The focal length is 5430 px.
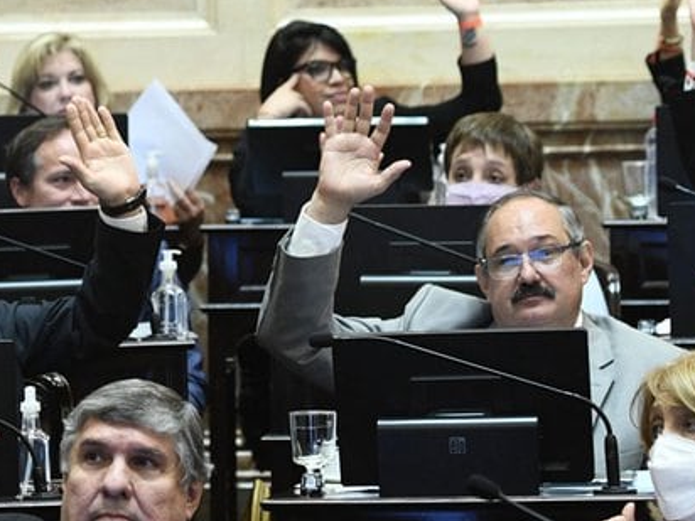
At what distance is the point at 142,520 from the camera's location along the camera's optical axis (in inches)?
342

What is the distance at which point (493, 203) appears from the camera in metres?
12.4

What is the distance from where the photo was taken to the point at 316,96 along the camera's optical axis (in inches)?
614

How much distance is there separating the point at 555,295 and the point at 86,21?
22.2 ft

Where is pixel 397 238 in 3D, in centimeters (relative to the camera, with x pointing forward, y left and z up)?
(1263, -12, 5)

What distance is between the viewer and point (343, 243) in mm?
12333

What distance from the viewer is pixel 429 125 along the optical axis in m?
14.6

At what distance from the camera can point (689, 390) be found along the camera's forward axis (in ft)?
27.7

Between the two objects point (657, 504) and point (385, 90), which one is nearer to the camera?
point (657, 504)

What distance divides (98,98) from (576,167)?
2.33 m

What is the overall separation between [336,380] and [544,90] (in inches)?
288

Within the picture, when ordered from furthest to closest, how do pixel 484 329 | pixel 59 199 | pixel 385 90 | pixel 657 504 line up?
pixel 385 90 → pixel 59 199 → pixel 484 329 → pixel 657 504

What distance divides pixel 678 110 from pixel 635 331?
9.21 ft

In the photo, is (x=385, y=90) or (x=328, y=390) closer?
(x=328, y=390)

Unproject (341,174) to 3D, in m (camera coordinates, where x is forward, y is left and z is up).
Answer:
(10.93, 0.01, 0.17)

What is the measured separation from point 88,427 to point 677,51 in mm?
5914

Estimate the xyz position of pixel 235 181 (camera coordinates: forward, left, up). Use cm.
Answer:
(1531, 32, 22)

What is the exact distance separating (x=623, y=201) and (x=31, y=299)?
16.9 feet

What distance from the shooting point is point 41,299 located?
12.4 m

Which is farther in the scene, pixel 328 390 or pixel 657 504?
pixel 328 390

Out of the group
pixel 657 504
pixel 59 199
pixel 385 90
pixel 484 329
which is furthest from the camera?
pixel 385 90

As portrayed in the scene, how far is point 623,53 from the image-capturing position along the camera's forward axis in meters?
17.5

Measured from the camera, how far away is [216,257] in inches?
554
